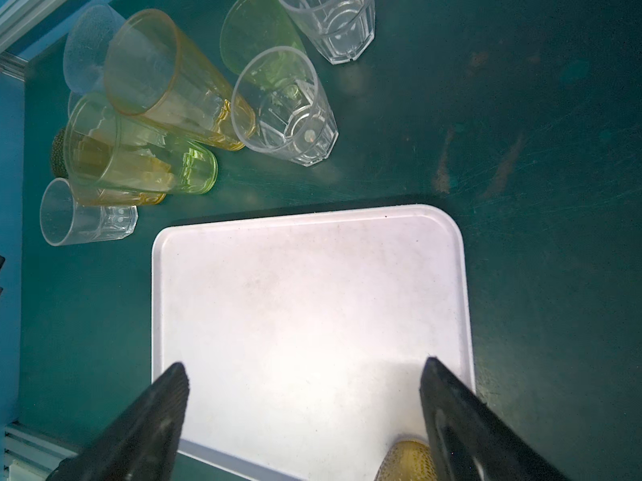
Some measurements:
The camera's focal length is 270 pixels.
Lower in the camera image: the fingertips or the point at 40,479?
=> The point at 40,479 is lower in the camera image.
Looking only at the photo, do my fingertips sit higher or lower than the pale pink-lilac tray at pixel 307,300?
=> The fingertips are lower in the photo.
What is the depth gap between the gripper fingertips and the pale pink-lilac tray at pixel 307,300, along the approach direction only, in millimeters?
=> About 165 millimeters along the axis.
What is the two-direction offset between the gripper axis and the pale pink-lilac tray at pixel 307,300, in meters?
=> Go 0.013 meters to the right and 0.116 meters down.
